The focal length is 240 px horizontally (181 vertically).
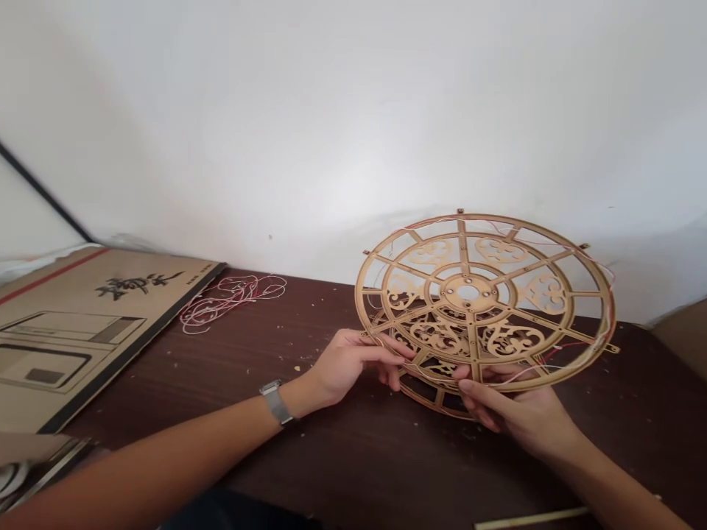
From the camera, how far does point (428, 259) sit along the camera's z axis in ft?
0.988

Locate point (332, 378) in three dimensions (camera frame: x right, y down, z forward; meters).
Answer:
(-0.023, 0.160, 0.247)

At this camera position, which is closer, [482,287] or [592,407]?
[482,287]

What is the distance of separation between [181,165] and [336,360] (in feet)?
1.647

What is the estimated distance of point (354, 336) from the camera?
0.286 m

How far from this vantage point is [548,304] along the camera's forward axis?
0.263 metres

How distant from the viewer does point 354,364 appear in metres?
0.250

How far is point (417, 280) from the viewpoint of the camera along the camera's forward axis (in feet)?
0.966

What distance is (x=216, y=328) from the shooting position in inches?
15.61

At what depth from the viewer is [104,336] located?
357 millimetres

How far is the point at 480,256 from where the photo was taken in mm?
290

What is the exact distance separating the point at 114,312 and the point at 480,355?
57.2 cm

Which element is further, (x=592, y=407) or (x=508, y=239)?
(x=592, y=407)

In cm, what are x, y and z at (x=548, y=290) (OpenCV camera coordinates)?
(20.8, 3.7, 26.7)

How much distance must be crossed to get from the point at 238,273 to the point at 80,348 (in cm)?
28.5

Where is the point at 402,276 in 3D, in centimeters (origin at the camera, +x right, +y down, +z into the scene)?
(6.0, 1.9, 29.9)

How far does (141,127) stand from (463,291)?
23.98 inches

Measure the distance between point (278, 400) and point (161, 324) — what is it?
0.982ft

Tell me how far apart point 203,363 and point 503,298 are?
42.2 centimetres

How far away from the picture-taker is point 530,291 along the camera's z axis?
0.270m
